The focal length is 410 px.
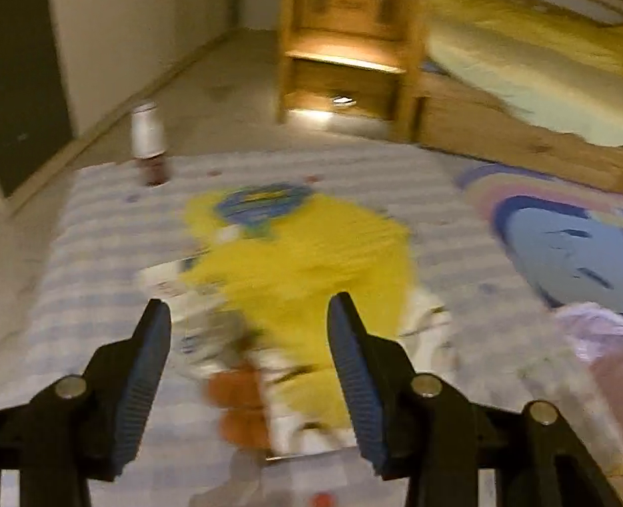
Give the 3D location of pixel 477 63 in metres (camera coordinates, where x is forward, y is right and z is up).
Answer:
(1.172, 0.567, 0.596)

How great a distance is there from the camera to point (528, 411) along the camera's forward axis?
0.244ft

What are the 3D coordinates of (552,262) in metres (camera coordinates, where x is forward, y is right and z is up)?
(1.054, 0.708, -0.042)

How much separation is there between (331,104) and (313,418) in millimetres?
1483

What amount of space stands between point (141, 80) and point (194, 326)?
1612 millimetres

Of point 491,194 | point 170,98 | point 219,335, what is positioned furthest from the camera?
point 170,98

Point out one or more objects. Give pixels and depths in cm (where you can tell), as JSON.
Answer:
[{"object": "checked mat", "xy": [115, 240], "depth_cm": 36.4}, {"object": "small bottle", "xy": [150, 146], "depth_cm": 39.9}, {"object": "pink bin", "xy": [610, 380]}, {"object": "blue-green packet", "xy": [260, 206], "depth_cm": 24.9}, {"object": "yellow knitted cloth", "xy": [316, 266], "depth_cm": 21.7}, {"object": "blurred crumpled wrapper", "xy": [209, 340], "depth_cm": 24.7}]

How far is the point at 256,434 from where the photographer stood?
233mm

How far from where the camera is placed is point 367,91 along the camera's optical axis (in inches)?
58.23

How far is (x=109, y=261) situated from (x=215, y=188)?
5.90 inches

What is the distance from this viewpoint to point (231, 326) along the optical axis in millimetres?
252

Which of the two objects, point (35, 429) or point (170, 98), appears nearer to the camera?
point (35, 429)

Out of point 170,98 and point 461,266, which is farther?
point 170,98

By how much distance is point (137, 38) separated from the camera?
1372mm

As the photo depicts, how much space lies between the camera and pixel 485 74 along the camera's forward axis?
3.896 ft

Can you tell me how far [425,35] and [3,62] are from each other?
4.193 feet

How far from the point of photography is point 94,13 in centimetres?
105.9

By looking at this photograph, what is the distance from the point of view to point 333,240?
235 mm
